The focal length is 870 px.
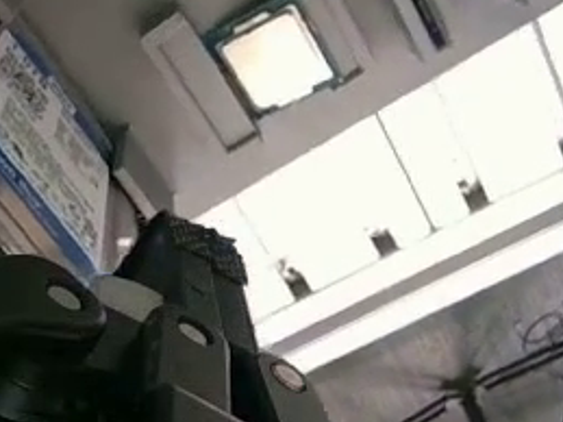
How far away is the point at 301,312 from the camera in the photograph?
38.3cm

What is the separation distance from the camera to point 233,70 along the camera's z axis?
0.320m

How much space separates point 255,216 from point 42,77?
0.113 m

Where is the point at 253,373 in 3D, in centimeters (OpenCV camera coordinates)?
(-0.4, 2.4, 12.5)

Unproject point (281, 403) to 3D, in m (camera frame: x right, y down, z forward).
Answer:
(0.000, 0.027, 0.119)

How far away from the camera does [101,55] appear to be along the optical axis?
31.5 centimetres

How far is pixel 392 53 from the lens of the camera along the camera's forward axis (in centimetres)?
32.9

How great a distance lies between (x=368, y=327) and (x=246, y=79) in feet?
0.428

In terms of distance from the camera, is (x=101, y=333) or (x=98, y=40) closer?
(x=101, y=333)

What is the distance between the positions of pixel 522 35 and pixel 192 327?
0.835ft

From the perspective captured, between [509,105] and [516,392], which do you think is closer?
[509,105]

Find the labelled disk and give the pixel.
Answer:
[16, 129]

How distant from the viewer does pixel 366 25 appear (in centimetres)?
32.2

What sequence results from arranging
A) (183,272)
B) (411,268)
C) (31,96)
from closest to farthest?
(183,272), (31,96), (411,268)

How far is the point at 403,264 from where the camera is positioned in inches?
14.93

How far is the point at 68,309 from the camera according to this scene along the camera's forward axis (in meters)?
0.106

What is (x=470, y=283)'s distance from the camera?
1.269 ft

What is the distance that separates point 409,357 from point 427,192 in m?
1.096
